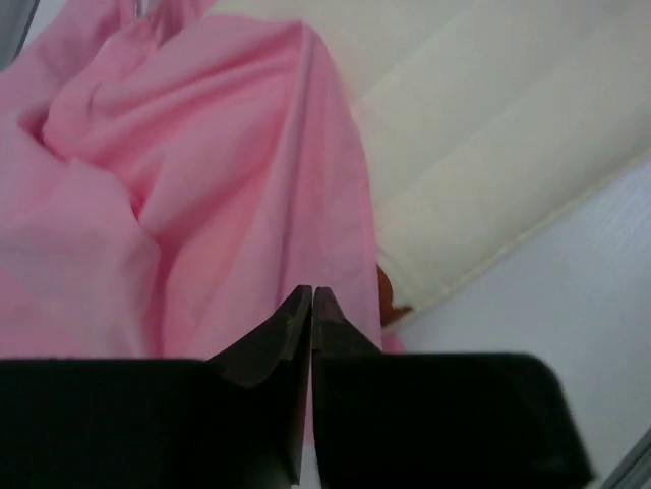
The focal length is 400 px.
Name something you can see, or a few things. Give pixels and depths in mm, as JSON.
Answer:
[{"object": "pillowcase", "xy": [203, 183], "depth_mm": 280}]

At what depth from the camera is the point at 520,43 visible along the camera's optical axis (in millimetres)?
294

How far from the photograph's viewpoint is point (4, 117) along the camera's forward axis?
1.079 feet

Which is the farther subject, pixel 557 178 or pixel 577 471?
pixel 557 178

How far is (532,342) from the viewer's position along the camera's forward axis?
323 mm

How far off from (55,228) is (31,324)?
8.3cm

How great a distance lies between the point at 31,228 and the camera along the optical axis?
0.959 feet

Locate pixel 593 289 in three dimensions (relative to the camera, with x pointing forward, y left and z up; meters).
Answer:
(0.307, -0.207, -0.031)

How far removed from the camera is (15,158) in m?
0.313

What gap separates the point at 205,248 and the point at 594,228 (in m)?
0.294

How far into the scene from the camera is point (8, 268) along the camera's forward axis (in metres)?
0.306

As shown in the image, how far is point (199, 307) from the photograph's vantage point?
28.5 centimetres

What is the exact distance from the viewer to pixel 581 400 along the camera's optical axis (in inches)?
12.49

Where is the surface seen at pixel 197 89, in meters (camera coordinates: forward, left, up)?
(0.293, 0.097, 0.119)

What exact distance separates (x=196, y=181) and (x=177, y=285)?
0.253 ft
